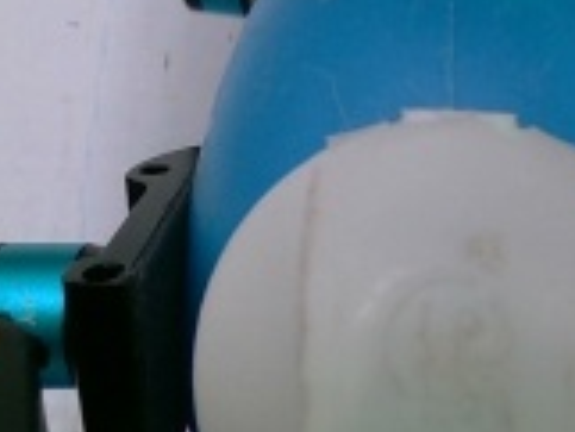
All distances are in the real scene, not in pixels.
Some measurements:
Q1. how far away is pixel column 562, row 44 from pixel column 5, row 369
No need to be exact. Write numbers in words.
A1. sixty-four millimetres

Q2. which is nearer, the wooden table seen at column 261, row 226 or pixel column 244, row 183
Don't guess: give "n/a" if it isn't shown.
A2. n/a

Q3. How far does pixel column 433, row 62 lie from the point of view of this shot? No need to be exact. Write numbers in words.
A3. seventy-eight millimetres

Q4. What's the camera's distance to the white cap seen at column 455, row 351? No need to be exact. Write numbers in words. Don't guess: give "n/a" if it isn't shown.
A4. fifty-four millimetres

